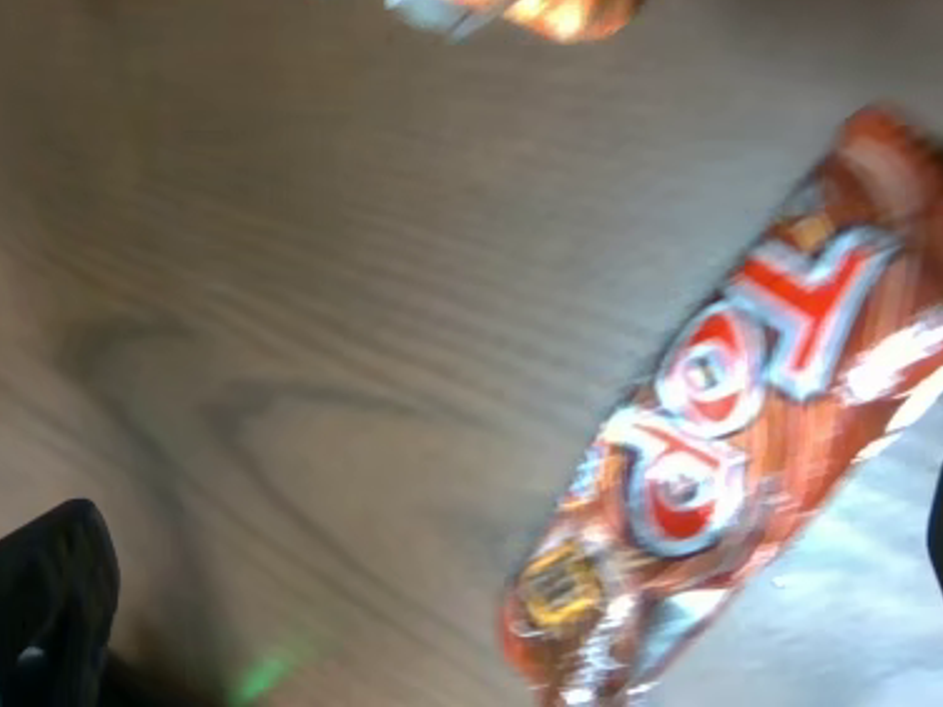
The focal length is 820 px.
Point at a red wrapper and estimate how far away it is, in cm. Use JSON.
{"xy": [869, 294], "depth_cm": 14.5}
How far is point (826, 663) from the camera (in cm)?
19.5
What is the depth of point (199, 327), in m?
0.292
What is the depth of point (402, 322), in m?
0.240
